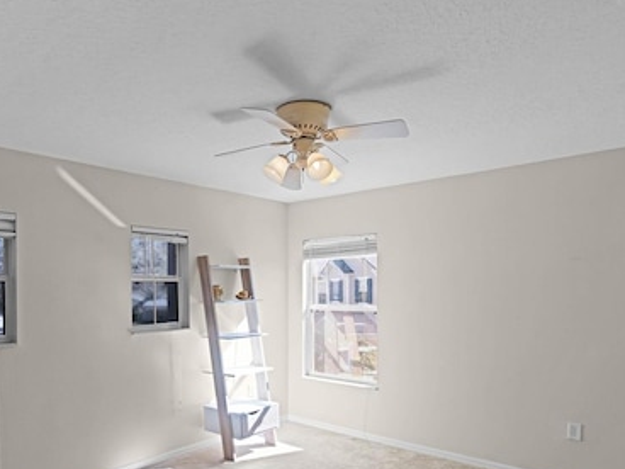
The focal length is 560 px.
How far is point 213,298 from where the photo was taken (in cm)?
453

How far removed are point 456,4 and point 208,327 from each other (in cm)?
322

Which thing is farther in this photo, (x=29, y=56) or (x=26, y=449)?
(x=26, y=449)

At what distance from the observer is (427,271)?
4.70 meters

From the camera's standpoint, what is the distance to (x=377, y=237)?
16.5 feet

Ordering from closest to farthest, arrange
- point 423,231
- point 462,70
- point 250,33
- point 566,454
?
point 250,33 < point 462,70 < point 566,454 < point 423,231

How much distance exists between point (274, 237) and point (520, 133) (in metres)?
2.67

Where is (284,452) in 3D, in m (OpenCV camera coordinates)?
(-0.24, 1.82, 4.49)

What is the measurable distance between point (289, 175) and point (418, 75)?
35.1 inches

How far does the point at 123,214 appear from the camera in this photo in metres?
4.10

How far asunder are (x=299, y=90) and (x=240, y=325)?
2.89 m

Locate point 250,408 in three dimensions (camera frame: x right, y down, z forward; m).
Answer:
(-0.52, 1.45, 4.50)

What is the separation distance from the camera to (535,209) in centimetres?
421

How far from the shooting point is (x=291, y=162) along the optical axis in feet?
10.2

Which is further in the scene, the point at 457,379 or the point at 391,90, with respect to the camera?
the point at 457,379

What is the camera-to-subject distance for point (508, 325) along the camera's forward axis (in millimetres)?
4265

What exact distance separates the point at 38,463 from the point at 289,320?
9.10 ft

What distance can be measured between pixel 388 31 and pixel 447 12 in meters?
0.22

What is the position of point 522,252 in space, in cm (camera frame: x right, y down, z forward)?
(153, 14, 425)

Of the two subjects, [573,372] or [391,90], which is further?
[573,372]

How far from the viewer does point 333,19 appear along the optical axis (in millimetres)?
2028

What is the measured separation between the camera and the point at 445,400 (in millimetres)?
4515

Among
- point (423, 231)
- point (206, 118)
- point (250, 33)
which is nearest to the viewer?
point (250, 33)
